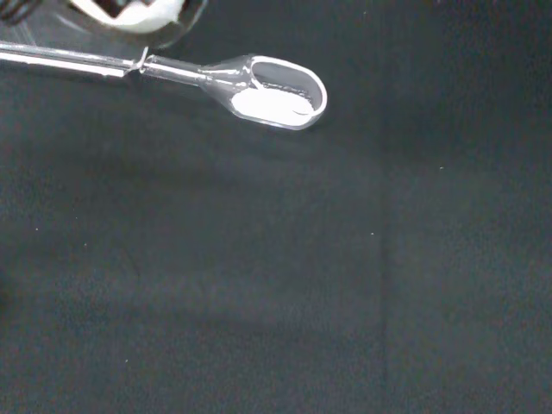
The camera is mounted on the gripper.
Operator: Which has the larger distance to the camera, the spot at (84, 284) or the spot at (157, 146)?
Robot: The spot at (157, 146)
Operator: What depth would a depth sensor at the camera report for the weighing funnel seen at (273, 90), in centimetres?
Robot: About 29.5cm
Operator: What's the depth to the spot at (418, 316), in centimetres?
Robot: About 25.8cm
